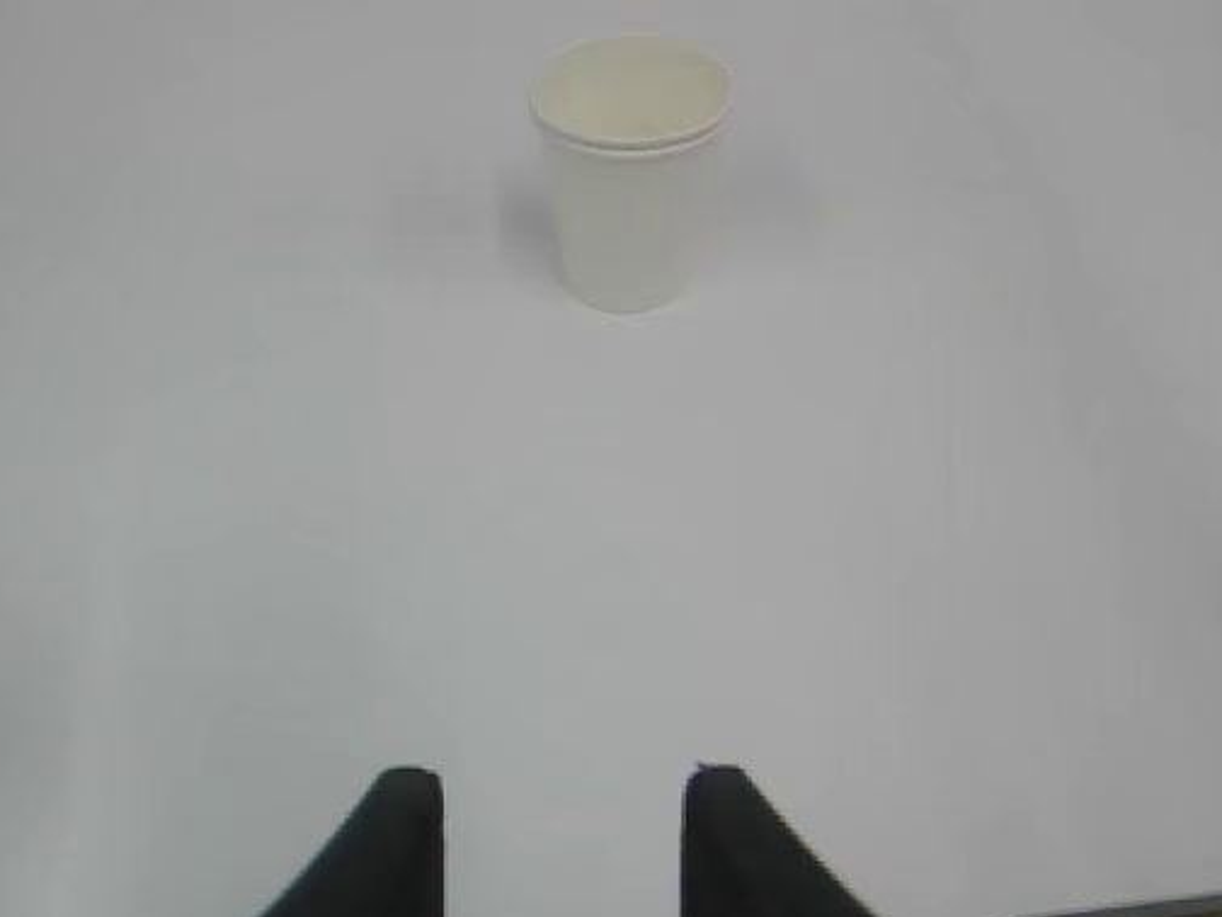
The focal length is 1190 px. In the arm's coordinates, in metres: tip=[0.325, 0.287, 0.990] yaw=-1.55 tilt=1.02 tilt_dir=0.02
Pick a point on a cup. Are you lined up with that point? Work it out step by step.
Cup: at (634, 171)
Spot straight below the gripper: below the image
Offset right in the image: about 0.027 m
Offset up in the image: about 0.321 m
Image right, in the arm's axes = (cos(yaw), sin(yaw)) = (cos(-1.55), sin(-1.55)) = (0.021, -1.000)
Image up, in the arm's axes = (-sin(yaw), cos(yaw)) = (1.000, 0.021)
Move = offset right * image right + offset up * image up = 0.027 * (0.021, -1.000) + 0.321 * (1.000, 0.021) = (0.322, -0.020) m
New position = tip + move = (0.325, 0.287) + (0.322, -0.020) = (0.647, 0.267) m
Length of the move = sqrt(0.322^2 + (-0.020)^2) = 0.323 m
Lined up (within 0.02 m)? 0.323 >= 0.02, so no
